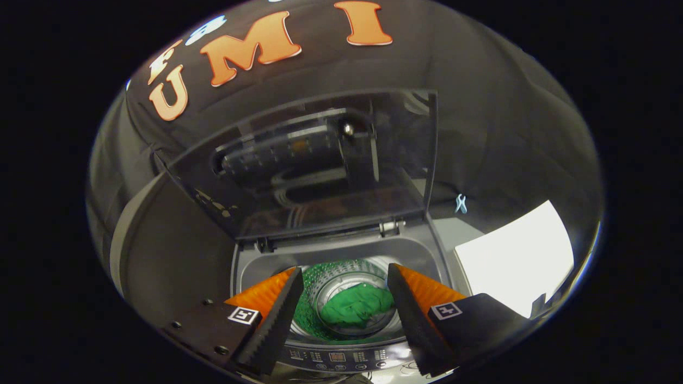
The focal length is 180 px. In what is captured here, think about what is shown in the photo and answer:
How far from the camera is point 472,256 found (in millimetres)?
259

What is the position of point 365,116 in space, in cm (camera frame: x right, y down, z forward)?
(2.5, -9.2, 17.1)

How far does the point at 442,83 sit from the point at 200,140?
1114 mm

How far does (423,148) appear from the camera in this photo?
206 millimetres

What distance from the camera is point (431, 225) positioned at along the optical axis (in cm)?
27.8

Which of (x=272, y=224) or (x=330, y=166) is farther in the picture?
(x=272, y=224)

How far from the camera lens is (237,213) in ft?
0.850

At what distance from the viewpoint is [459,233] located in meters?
0.990

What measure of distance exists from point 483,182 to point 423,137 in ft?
3.119

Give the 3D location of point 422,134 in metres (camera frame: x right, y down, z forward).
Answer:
(0.098, -0.082, 0.191)

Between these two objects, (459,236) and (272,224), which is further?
(459,236)

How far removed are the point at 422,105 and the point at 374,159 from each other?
9.7 cm

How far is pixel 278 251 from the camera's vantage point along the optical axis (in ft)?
0.977

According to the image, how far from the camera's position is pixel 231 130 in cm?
16.1

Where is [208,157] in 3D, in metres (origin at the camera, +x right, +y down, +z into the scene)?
(-0.171, -0.054, 0.180)

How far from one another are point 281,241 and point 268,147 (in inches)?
8.42

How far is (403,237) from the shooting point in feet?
0.898

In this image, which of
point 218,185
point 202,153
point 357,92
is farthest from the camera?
point 218,185

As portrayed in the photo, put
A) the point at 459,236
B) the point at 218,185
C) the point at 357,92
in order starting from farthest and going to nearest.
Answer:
the point at 459,236 → the point at 218,185 → the point at 357,92

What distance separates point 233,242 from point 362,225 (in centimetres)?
27.3

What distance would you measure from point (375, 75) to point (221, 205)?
64.2 centimetres

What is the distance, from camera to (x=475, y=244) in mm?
276

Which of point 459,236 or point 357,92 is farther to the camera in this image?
point 459,236
